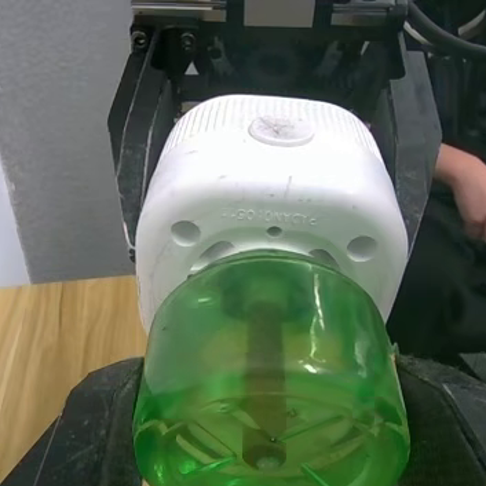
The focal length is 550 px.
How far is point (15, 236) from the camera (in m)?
0.725
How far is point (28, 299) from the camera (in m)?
0.546
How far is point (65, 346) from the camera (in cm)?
47.9
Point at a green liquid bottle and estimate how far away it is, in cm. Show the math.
Location: (270, 419)
Endpoints: (141, 388), (398, 388)
Size in pixels = 398 - 141 = 257 px
Actual size ≈ 3.7 cm
Depth = focal length * actual size / size in pixels = 550 * 3.7 / 257 = 7.9 cm
